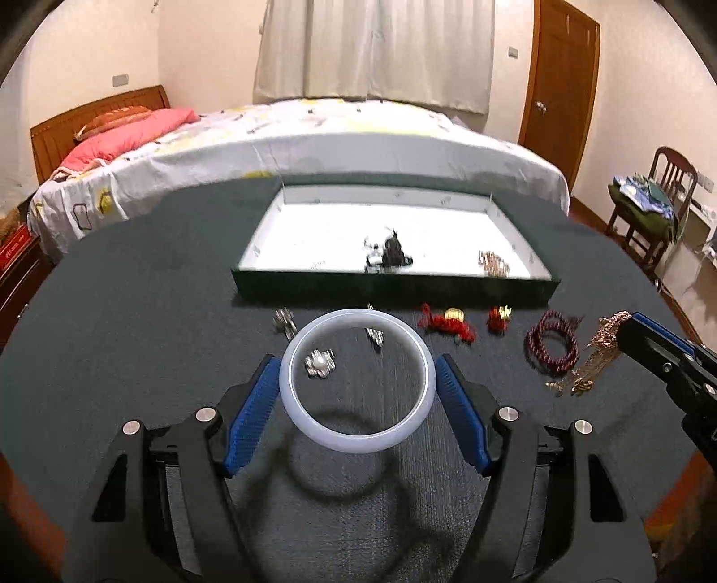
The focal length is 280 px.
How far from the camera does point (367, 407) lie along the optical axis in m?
0.177

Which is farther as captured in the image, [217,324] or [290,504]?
[217,324]

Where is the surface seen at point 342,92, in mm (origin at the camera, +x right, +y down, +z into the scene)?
(-112, -1325, 1517)

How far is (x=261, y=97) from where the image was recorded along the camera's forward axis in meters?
1.532

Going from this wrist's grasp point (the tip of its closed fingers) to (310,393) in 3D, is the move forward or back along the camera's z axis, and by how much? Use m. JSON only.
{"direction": "forward", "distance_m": 0.054}

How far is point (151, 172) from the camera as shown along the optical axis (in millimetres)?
548

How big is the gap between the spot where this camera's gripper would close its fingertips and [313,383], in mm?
75

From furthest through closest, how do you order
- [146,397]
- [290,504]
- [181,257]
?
[181,257] → [146,397] → [290,504]

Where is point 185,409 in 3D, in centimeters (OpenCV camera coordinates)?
(-12.8, 8.9, 16.1)

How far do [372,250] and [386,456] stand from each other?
219 millimetres

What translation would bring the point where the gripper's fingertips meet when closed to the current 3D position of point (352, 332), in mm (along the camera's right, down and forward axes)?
(-5, 1, 95)

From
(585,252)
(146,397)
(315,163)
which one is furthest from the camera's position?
(315,163)

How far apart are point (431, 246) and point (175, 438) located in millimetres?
314

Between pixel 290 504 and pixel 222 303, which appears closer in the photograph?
pixel 290 504

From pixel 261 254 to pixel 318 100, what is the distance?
167.1 cm

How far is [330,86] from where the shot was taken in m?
1.487

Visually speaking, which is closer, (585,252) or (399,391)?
(399,391)

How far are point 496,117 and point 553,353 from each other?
2209 mm

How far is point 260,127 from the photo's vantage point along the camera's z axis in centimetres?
68.7

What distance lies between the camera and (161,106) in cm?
137.4

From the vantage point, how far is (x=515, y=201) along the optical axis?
0.502 m

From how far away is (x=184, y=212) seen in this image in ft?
1.298

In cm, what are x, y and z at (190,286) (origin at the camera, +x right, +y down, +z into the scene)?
(-18.2, -0.4, 25.9)

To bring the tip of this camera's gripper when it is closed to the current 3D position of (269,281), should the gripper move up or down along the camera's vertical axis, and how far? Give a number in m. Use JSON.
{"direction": "up", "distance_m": 0.042}

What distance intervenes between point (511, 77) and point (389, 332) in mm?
2398

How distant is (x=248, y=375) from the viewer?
0.624 ft
